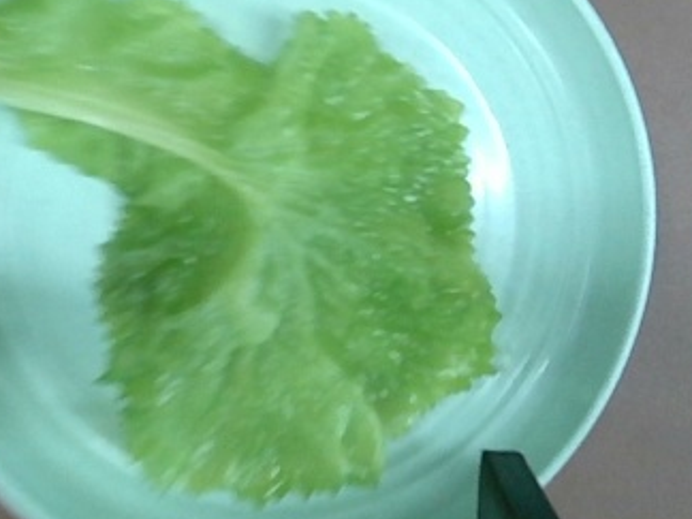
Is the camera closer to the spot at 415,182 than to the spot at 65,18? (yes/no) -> no
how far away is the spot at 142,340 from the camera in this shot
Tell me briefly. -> 21.4 cm from the camera.
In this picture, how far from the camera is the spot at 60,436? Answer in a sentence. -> I'd estimate 22.3 cm.
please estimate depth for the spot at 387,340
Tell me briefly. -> About 23.0 cm.
